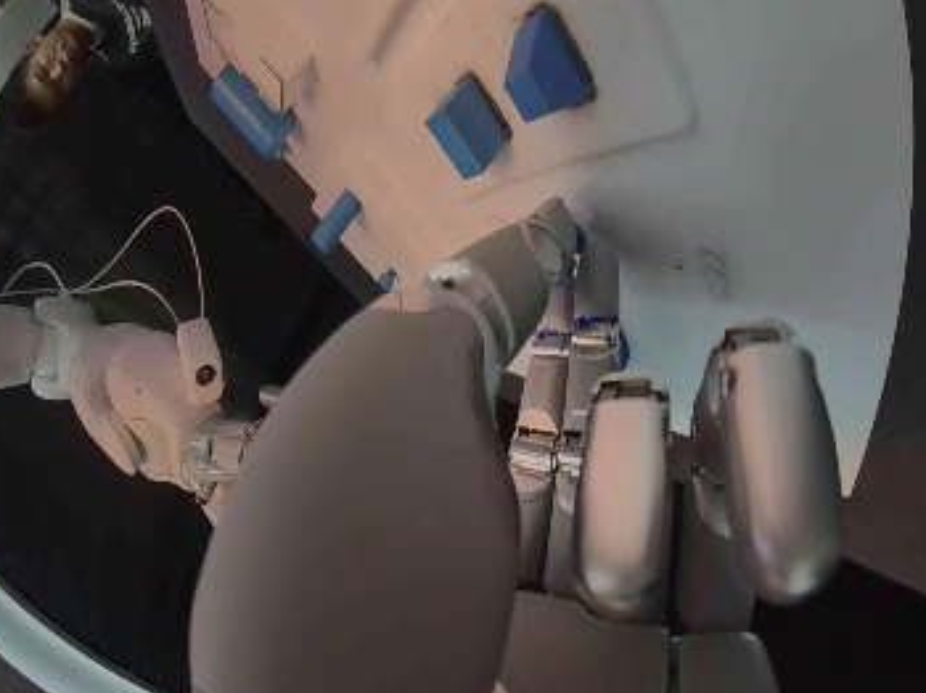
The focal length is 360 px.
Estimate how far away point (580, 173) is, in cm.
11.5
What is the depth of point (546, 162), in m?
0.111
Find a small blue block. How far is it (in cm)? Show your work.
Location: (464, 125)
Edges: (448, 98), (490, 159)
Size in the image = √((490 - 448)² + (159 - 98)²) = 74 px
Physical size ≈ 2.1 cm
Depth = focal length · physical size / size in the image = 360 · 2.1 / 74 = 10.2 cm
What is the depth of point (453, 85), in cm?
10.8
